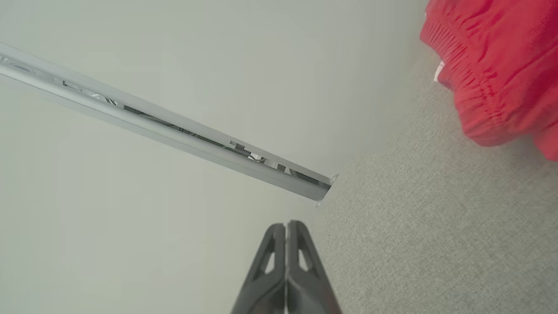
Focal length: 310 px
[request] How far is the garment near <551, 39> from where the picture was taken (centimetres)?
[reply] 13.0
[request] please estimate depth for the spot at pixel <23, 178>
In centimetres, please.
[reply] 62.9
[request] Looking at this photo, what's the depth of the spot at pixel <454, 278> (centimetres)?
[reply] 17.4
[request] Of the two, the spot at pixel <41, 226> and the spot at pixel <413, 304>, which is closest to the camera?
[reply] spot at pixel <413, 304>
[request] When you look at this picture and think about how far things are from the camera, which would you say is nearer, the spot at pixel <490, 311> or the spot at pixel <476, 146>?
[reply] spot at pixel <490, 311>
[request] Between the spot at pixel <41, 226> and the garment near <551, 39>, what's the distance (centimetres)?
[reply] 88.1
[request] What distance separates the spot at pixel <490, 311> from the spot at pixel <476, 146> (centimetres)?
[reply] 10.1
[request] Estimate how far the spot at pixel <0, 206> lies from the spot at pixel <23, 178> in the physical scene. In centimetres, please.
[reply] 10.5
